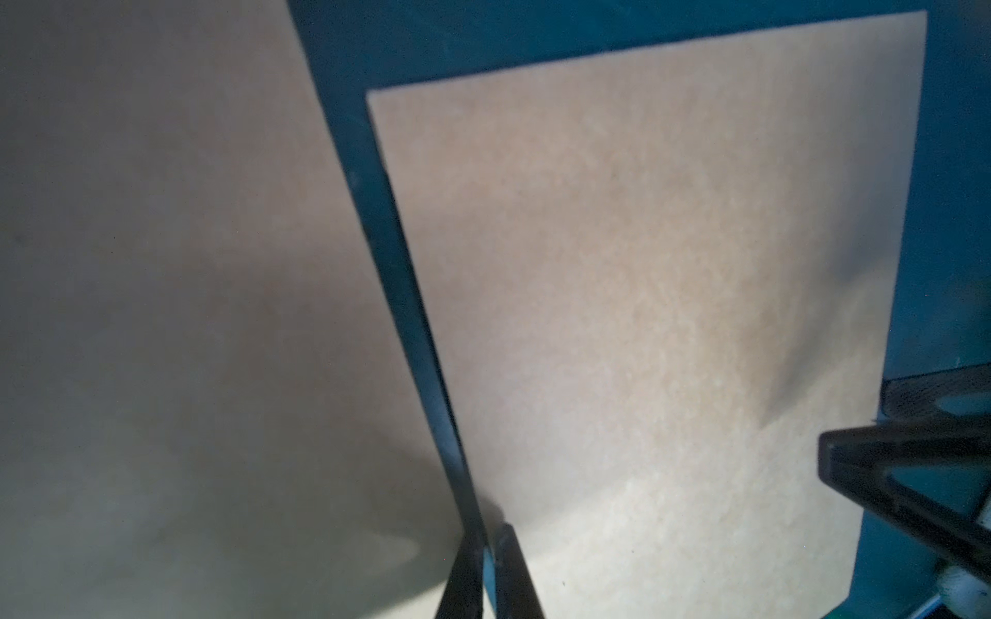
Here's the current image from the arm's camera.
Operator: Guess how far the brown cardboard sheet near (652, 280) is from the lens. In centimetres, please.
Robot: 9.1 cm
